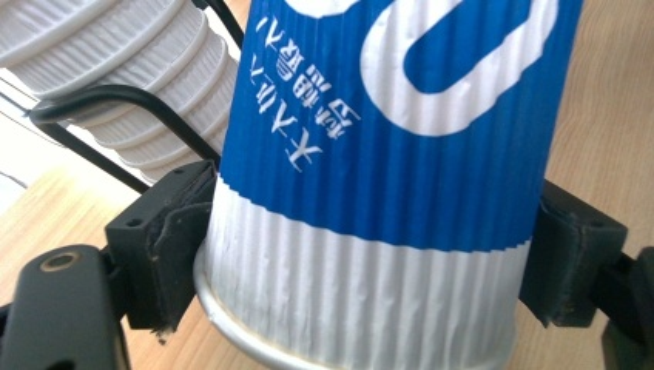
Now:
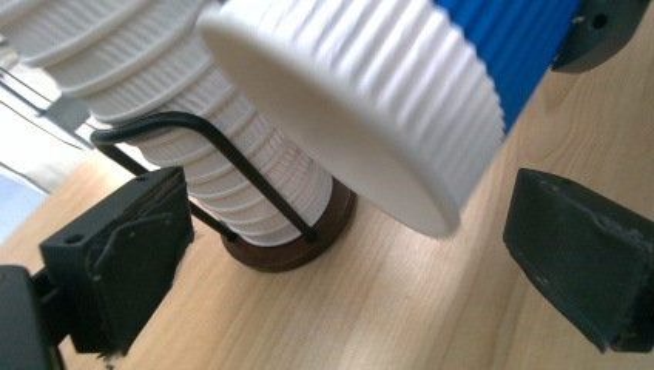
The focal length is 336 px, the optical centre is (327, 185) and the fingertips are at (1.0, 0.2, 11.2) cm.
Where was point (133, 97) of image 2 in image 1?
[68, 68]
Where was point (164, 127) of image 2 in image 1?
[105, 102]
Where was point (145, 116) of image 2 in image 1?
[84, 90]
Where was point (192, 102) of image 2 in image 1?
[136, 75]
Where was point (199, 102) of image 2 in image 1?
[145, 75]
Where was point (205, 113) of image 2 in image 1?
[153, 87]
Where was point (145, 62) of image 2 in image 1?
[77, 25]
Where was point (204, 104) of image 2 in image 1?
[151, 77]
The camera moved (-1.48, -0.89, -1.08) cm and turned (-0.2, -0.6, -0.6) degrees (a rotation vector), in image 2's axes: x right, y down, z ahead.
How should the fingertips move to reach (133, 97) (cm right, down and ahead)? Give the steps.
Same point in image 1: (68, 68)
Lens distortion: small
Corrected for the turn = (68, 68) rotated by (0.2, 0.6, 0.6) degrees = (74, 65)
Shift in x = 74 - 133 = -59 px
Pixels from centre = 74 - 327 = -253 px
Depth = (focal length · move right - pixels from centre · move ahead) / shift = (336 · (-1.48) - (-253) · (-1.08)) / (-59) = (-497.28 - 273.24) / (-59) = -770.52 / (-59) = 13.1 cm
Right of the camera = (x - centre x) · depth / focal length = (133 - 327) · 13.1 / 336 = -7.6 cm
Down from the camera = (y - centre y) · depth / focal length = (97 - 185) · 13.1 / 336 = -3.4 cm
Offset = (right, down, depth) - fingertips = (-7.6, -3.4, 13.1) - (1.0, 0.2, 11.2) = (-8.6, -3.6, 1.9) cm
If I closed now, would that point be between the fingertips? no
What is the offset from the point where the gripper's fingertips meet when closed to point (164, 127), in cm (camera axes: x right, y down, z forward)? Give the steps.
Same point in image 1: (105, 102)
Lens distortion: small
Corrected for the turn = (105, 102) rotated by (0.2, 0.6, 0.6) degrees = (111, 99)
Shift in x = 111 - 164 = -53 px
Pixels from centre = 111 - 327 = -216 px
Depth = (focal length · move right - pixels from centre · move ahead) / shift = (336 · (-1.48) - (-216) · (-1.08)) / (-53) = (-497.28 - 233.28) / (-53) = -730.56 / (-53) = 13.8 cm
Right of the camera = (x - centre x) · depth / focal length = (164 - 327) · 13.8 / 336 = -6.7 cm
Down from the camera = (y - centre y) · depth / focal length = (127 - 185) · 13.8 / 336 = -2.4 cm
Offset = (right, down, depth) - fingertips = (-6.7, -2.4, 13.8) - (1.0, 0.2, 11.2) = (-7.7, -2.6, 2.6) cm
If I closed now, would that point be between the fingertips? no
